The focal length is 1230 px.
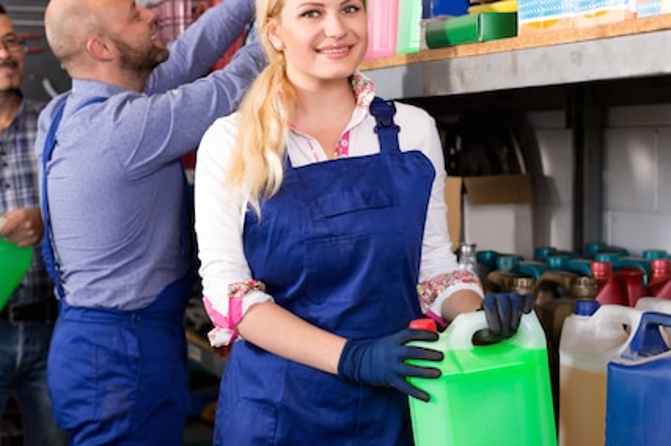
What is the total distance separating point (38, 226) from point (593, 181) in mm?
1473

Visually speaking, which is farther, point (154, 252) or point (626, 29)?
point (154, 252)

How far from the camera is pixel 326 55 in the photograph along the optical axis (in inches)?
88.4

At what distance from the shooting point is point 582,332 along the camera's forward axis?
217cm

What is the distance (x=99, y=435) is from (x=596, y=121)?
150 centimetres

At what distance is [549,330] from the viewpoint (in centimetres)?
237

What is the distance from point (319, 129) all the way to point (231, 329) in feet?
1.32

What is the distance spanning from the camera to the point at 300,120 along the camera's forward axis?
7.49 ft

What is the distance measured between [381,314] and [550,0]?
618 mm

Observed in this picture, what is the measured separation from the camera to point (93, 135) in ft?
9.26

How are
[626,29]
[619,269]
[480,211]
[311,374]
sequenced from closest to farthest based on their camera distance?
[626,29] → [311,374] → [619,269] → [480,211]

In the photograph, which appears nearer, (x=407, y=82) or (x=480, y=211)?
(x=407, y=82)

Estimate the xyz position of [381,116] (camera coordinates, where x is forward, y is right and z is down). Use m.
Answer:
(2.27, 0.08, -0.20)

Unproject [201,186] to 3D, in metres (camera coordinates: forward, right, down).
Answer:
(2.22, -0.24, -0.07)

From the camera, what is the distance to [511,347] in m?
1.99

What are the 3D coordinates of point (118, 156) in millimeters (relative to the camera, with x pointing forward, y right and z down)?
(2805, -497, -153)

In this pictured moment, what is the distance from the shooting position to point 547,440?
6.70ft

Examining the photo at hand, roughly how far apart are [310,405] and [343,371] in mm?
153

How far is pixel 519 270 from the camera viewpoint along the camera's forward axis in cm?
278

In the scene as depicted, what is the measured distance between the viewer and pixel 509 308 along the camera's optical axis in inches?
75.5

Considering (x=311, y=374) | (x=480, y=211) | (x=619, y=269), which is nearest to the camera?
(x=311, y=374)

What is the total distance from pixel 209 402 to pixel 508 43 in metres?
2.79

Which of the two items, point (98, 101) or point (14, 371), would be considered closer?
point (98, 101)
